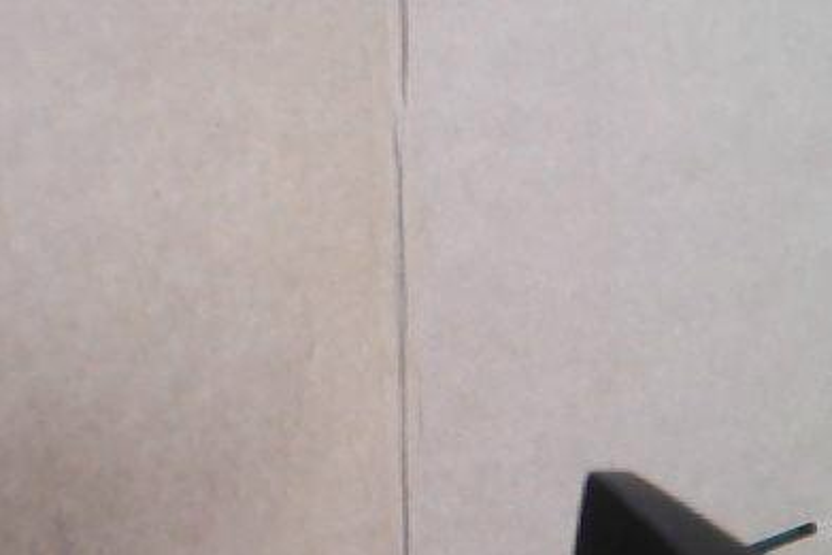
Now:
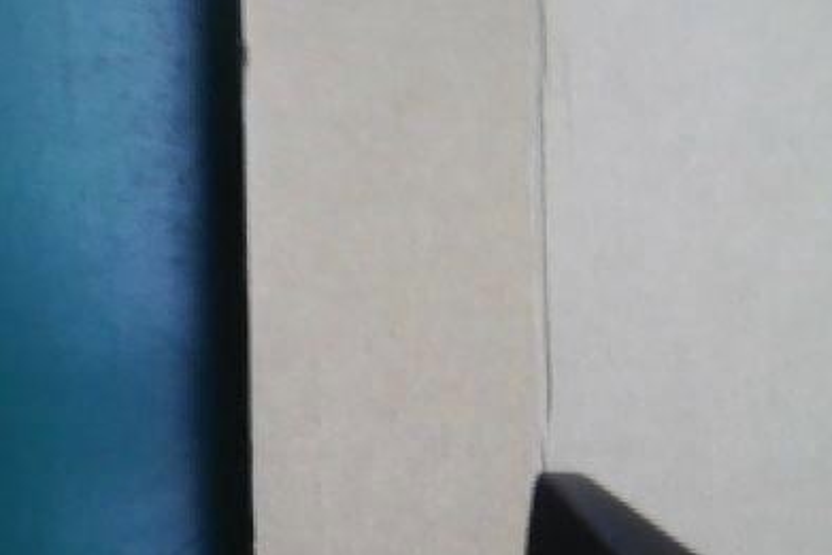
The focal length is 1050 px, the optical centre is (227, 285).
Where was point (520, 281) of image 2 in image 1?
out of view
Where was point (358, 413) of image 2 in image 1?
out of view
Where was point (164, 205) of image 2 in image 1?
out of view
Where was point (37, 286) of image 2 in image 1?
out of view
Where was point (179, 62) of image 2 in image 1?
out of view
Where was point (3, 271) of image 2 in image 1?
out of view
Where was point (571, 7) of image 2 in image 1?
out of view
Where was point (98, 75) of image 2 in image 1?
out of view
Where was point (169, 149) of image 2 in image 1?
out of view
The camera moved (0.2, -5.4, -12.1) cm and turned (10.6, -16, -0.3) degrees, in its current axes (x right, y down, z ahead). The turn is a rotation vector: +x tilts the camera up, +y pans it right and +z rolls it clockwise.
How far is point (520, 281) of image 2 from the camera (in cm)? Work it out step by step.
Match in image 1: out of view, so can't triangulate
Depth ~ 29.7 cm
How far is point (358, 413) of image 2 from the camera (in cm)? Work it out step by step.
Match in image 1: out of view, so can't triangulate
Depth ~ 28.8 cm
